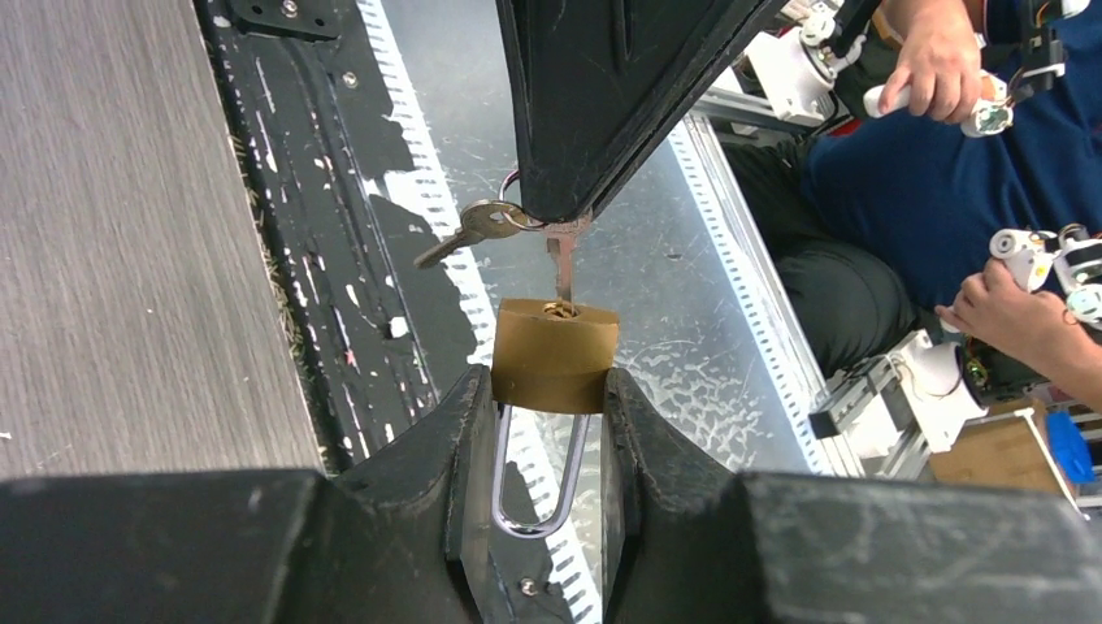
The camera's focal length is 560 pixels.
(1) How wide is the brass padlock at <556, 338>, so I know how far to open the claw?
Options: 0.6 in | 2.4 in | 1.2 in
Solution: 1.2 in
(2) Estimate the camera's range to the brass padlock at <556, 338>.
Options: 10.6 in | 21.0 in | 5.3 in | 2.7 in
Solution: 5.3 in
(3) What is the distance between the camera and the small silver key at <484, 224>?
Options: 2.4 in | 1.2 in | 5.0 in
Solution: 5.0 in
